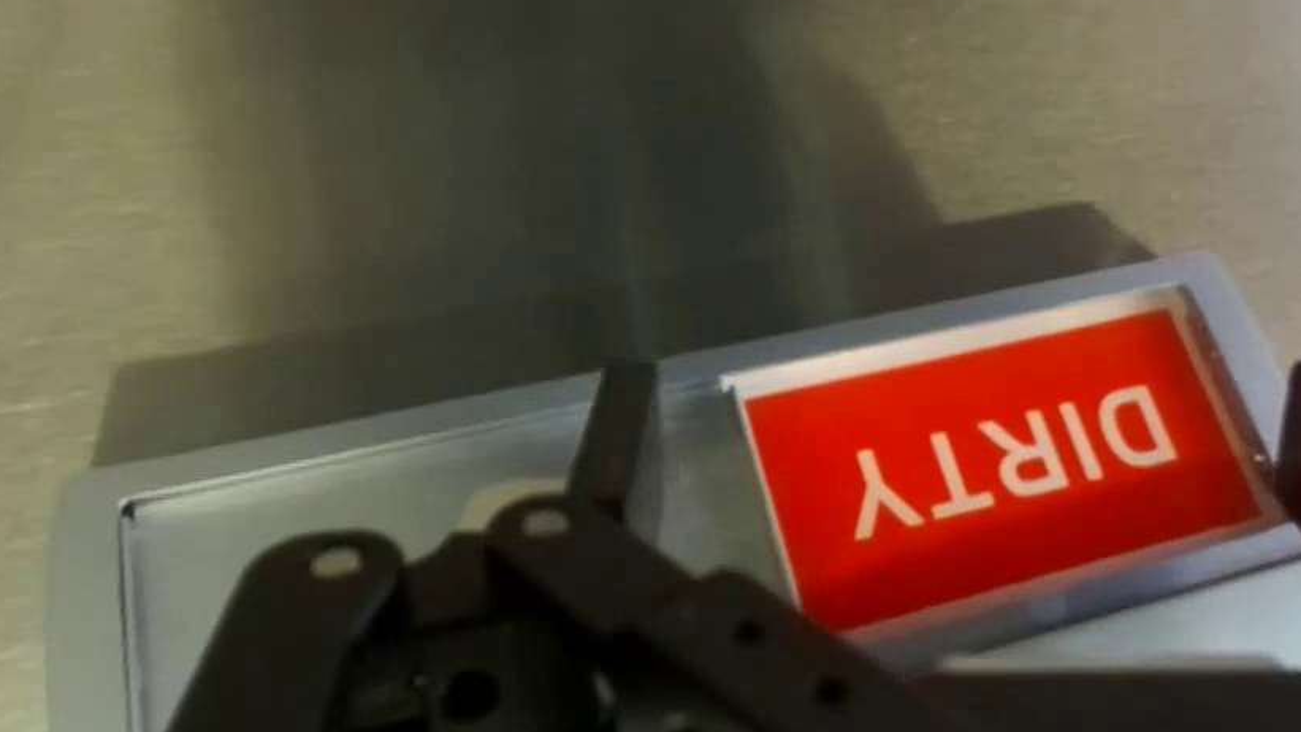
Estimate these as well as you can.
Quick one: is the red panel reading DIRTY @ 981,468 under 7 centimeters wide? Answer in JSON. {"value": true}
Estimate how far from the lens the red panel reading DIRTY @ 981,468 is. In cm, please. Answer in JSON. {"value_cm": 17.6}
